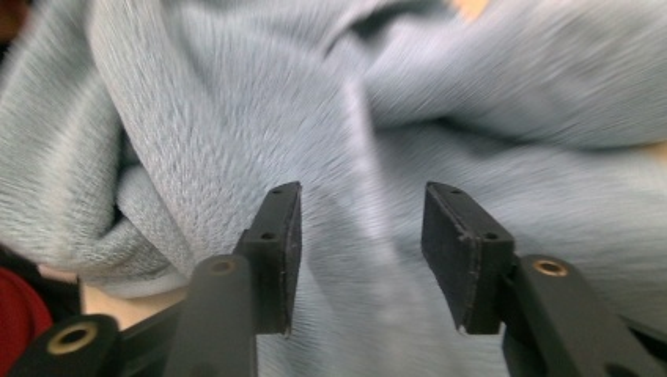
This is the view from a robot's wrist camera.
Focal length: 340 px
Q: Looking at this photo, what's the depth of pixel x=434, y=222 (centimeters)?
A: 9.2
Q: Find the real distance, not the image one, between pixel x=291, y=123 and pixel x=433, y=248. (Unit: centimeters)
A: 8.9
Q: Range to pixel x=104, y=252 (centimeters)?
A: 16.3
